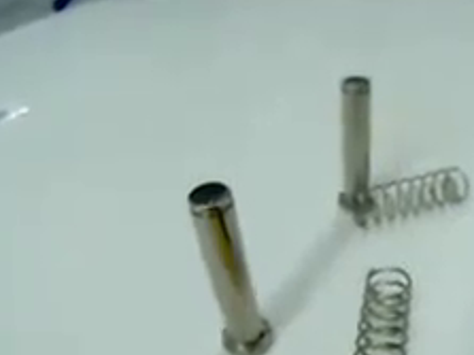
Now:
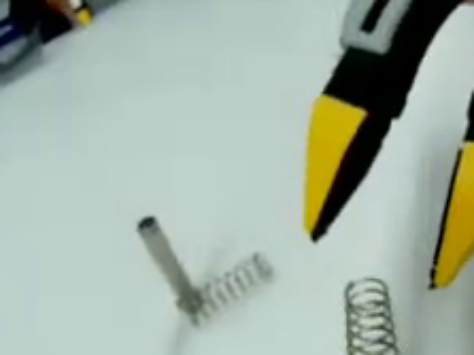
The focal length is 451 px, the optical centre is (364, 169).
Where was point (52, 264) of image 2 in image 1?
[179, 133]
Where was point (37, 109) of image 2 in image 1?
[183, 14]
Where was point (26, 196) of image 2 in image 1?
[160, 74]
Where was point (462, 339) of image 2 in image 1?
out of view
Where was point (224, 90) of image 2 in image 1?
[399, 38]
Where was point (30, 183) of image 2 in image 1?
[167, 65]
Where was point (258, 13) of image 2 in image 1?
out of view
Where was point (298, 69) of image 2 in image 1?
out of view
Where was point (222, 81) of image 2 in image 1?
[397, 32]
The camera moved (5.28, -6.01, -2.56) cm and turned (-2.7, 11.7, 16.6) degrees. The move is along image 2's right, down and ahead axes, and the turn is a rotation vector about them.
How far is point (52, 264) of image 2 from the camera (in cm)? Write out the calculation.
In image 1: (179, 133)
Lens distortion: too large to triangulate
Depth: about 25.9 cm
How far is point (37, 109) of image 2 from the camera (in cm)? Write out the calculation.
In image 1: (183, 14)
Lens distortion: too large to triangulate
Depth: about 53.6 cm
